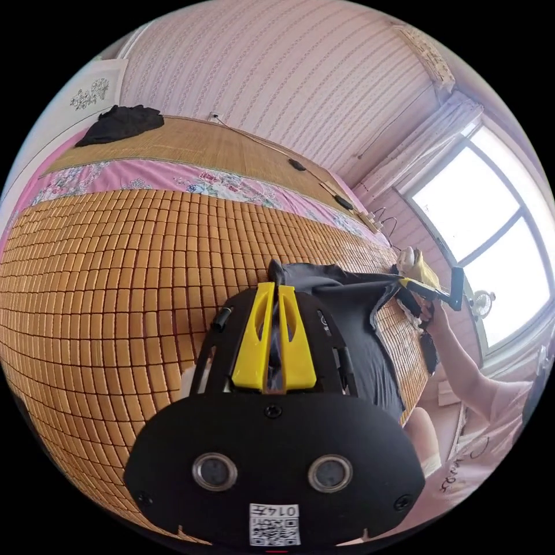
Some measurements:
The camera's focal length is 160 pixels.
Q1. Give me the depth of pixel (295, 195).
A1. roughly 580 millimeters

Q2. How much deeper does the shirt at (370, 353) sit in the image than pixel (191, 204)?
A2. roughly 49 millimeters

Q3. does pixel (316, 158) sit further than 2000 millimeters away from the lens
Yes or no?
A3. no

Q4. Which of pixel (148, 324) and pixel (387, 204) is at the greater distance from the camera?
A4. pixel (387, 204)

